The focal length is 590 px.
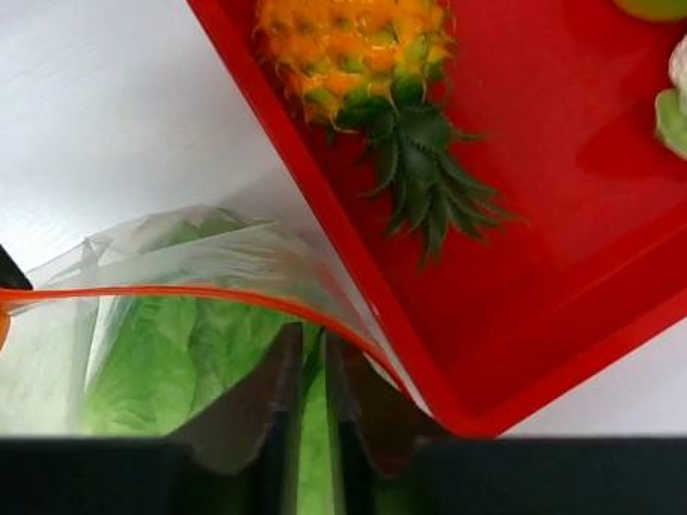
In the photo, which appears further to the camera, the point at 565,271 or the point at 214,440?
the point at 565,271

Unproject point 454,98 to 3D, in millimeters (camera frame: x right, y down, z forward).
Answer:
(70, -101, 380)

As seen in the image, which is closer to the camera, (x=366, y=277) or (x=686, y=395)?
(x=366, y=277)

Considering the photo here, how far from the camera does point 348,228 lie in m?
0.297

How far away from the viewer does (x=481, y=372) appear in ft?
1.158

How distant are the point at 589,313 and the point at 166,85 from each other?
292 millimetres

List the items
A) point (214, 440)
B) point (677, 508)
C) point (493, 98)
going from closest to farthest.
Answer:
point (677, 508), point (214, 440), point (493, 98)

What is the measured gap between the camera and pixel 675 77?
0.367 meters

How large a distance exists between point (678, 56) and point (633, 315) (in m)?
0.170

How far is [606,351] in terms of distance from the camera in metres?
0.306

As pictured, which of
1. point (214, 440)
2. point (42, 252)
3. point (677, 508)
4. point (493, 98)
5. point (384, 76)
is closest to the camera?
point (677, 508)

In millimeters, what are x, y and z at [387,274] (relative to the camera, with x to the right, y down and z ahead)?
(27, 11, 368)

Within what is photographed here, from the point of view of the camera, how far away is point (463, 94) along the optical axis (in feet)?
1.248

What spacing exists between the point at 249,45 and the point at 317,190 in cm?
9.2

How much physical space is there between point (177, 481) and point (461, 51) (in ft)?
1.254

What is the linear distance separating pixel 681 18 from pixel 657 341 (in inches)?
8.36

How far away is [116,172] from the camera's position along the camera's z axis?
36.3 centimetres

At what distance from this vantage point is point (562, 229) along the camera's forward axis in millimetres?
382

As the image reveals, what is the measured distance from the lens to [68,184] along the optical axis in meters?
0.360

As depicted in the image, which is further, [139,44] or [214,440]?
[139,44]

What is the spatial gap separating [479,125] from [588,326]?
140 mm

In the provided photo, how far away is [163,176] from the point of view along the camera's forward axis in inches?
14.37

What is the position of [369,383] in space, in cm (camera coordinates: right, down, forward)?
(0.5, 2.2, 10.3)
